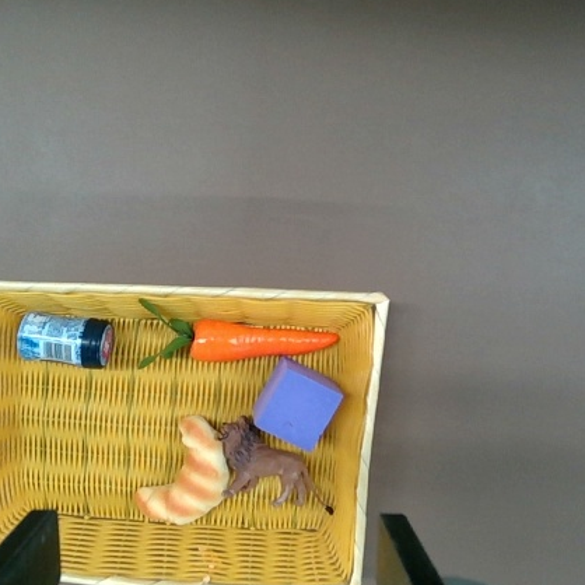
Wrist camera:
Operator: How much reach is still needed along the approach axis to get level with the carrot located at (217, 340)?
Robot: 35.1 centimetres.
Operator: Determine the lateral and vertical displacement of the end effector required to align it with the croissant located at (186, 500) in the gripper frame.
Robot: Left 5.8 centimetres and down 15.2 centimetres.
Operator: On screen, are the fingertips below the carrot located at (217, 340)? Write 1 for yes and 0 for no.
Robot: 1.
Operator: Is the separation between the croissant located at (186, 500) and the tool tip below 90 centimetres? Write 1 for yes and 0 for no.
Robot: 1
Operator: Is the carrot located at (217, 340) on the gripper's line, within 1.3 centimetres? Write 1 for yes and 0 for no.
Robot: 0
